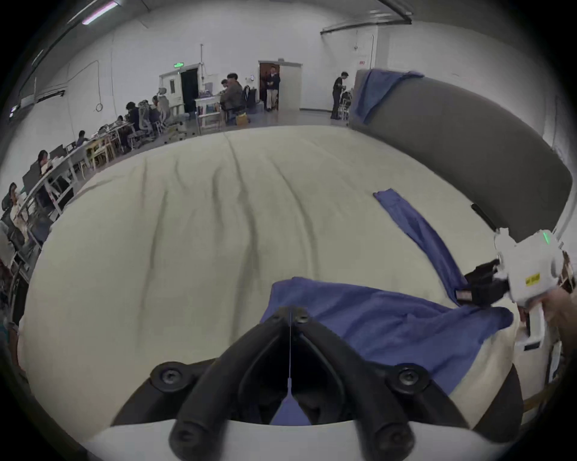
In the depth comparison of the spot at pixel column 178, row 269 and the spot at pixel column 351, row 235, the closer one is the spot at pixel column 178, row 269.
As the crow flies, the spot at pixel column 315, row 113 to the spot at pixel column 178, row 269 is 7.245 metres.
The spot at pixel column 410, row 154 has a depth from the camera of 0.736 metres.
The distance between the camera and the spot at pixel column 206, row 245 comes out to 0.273 metres.
Between the spot at pixel column 413, row 155 and the spot at pixel column 410, row 154, the distance is 0.021 metres.
